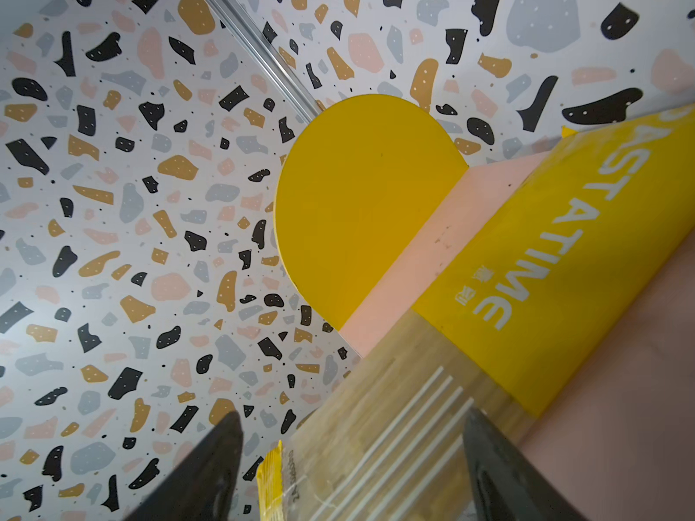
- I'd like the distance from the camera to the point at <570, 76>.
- 266mm.
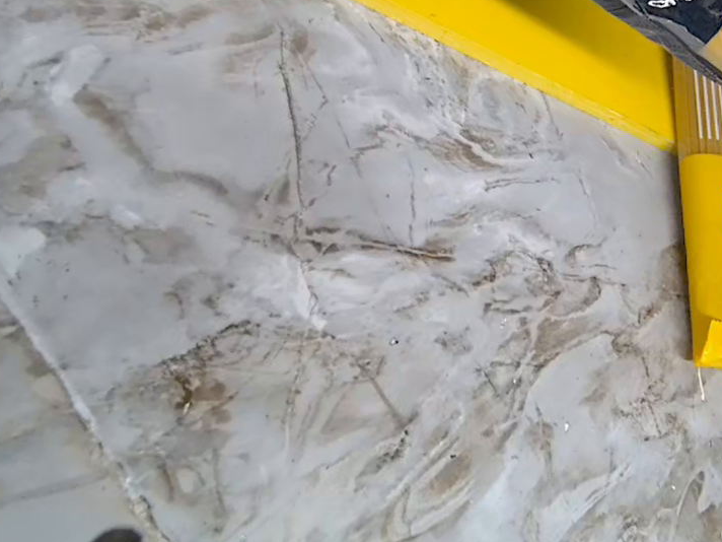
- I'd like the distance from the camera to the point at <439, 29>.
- 380mm.
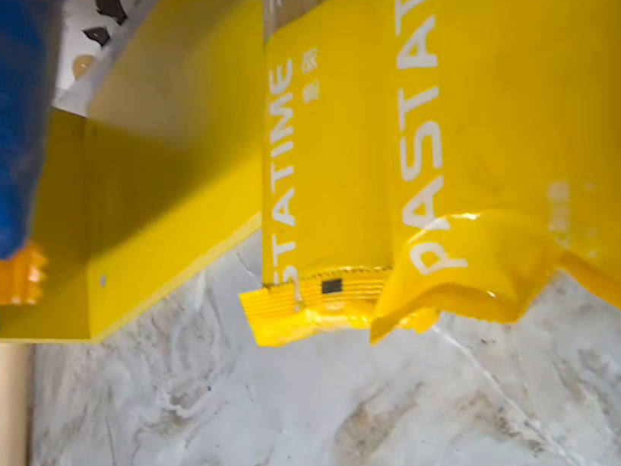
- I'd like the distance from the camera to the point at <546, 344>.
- 164mm.
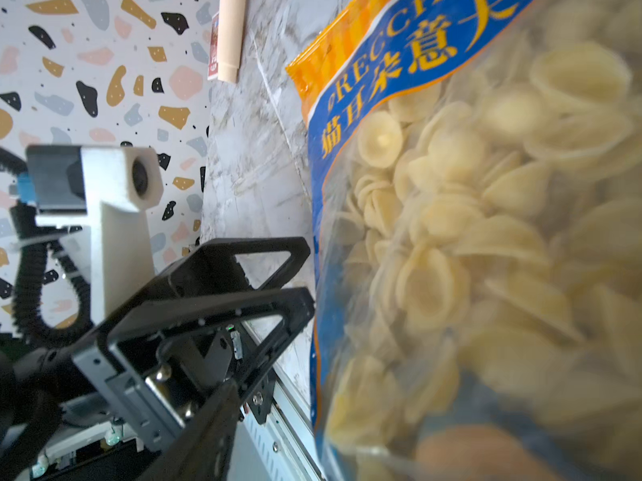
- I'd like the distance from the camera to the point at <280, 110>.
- 307mm.
